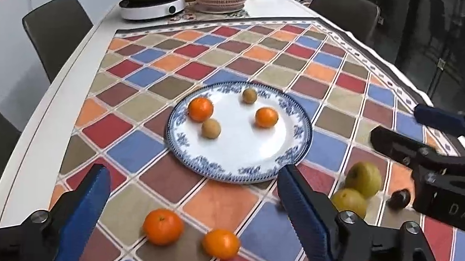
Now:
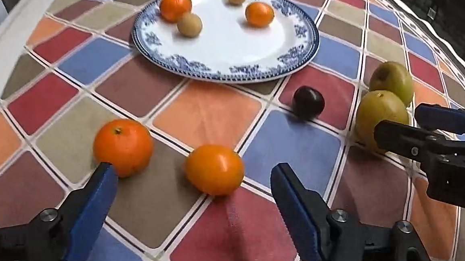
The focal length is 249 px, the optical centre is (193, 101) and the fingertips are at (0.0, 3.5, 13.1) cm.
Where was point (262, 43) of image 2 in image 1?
[266, 145]
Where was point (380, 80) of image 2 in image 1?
[352, 178]
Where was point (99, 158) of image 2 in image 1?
[148, 234]
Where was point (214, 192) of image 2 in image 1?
[220, 257]
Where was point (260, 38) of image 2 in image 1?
[264, 140]
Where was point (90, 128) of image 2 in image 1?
[137, 208]
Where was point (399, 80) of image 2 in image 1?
[366, 178]
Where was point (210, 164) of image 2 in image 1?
[218, 241]
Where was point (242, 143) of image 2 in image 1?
[241, 227]
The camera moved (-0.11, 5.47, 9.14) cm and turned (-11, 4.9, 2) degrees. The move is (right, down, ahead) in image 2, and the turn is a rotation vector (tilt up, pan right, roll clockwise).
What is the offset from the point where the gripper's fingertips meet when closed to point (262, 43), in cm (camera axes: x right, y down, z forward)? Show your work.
In image 1: (266, 145)
Lens distortion: too large to triangulate
Estimated depth ≈ 25.9 cm
Right of the camera ≈ 7.5 cm
Down from the camera ≈ -6.4 cm
From the fingertips = (right, down, depth) - fingertips = (7.5, -6.4, 25.9) - (0.0, 3.5, 13.1) = (7.5, -9.9, 12.8) cm
Would closing now pinch that exact spot? no
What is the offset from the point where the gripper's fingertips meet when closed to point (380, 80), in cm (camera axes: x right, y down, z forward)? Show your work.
In image 1: (352, 178)
Lens distortion: too large to triangulate
Estimated depth ≈ 18.1 cm
Right of the camera ≈ 17.1 cm
Down from the camera ≈ -2.0 cm
From the fingertips = (right, down, depth) - fingertips = (17.1, -2.0, 18.1) - (0.0, 3.5, 13.1) = (17.1, -5.5, 5.0) cm
Would closing now pinch that exact spot? no
